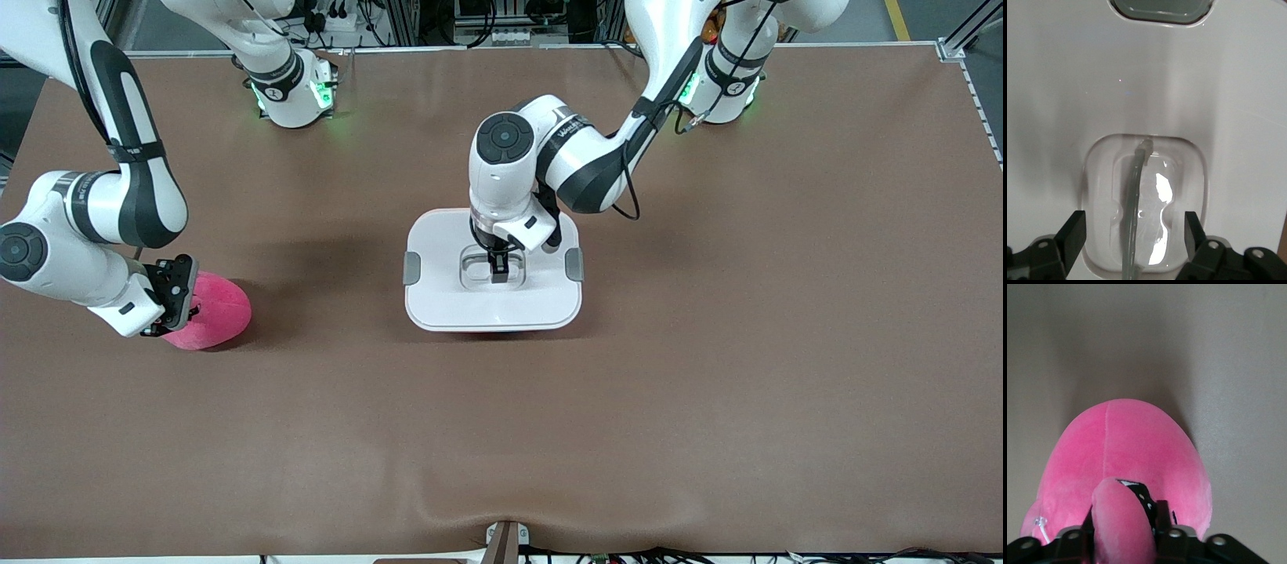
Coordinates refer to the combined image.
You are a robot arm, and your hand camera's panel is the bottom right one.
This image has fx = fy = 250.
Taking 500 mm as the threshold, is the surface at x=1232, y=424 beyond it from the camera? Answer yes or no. no
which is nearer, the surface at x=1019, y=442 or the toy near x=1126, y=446 The toy near x=1126, y=446, I think.
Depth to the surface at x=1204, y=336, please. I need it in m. Its depth is about 0.260 m.
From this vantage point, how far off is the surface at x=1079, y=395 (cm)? Around 28.7 cm.
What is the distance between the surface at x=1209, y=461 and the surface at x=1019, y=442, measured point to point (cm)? 22.9 cm or so.
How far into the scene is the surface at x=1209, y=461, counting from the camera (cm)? I'd estimate 28.3 cm.
